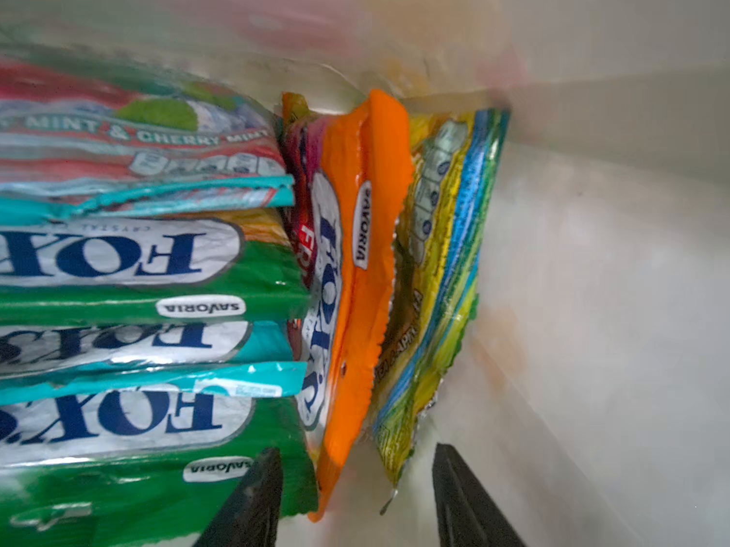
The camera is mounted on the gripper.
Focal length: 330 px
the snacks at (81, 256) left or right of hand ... Left
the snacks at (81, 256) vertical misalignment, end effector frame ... Up: 0.048 m
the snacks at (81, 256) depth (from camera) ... 0.099 m
